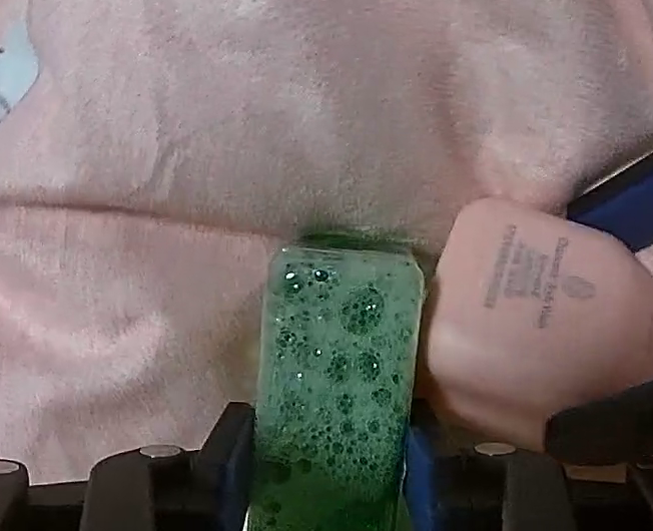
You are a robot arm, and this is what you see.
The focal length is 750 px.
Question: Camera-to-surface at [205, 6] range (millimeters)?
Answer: 145mm

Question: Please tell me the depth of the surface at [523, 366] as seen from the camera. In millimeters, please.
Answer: 145mm

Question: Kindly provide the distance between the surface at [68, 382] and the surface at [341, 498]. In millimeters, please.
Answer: 68mm

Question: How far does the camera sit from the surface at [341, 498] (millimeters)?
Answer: 139mm

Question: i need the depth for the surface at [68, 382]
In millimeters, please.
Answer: 164mm

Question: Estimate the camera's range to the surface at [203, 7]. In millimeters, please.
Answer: 145mm

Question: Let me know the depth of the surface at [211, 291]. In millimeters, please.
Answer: 167mm

